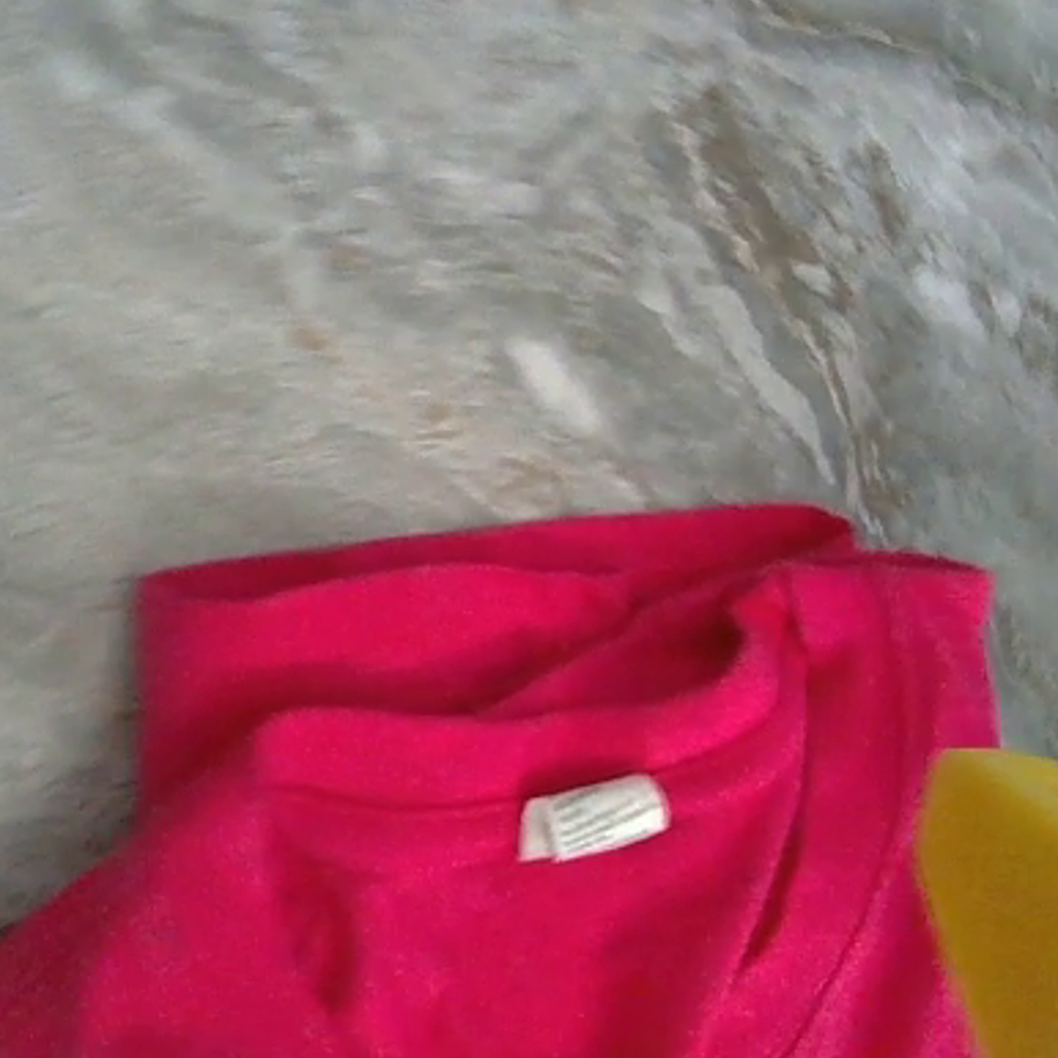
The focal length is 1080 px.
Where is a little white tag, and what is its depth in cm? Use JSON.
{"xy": [593, 820], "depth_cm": 21.5}
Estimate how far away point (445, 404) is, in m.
0.238
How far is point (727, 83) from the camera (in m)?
0.285
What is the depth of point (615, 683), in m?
0.232
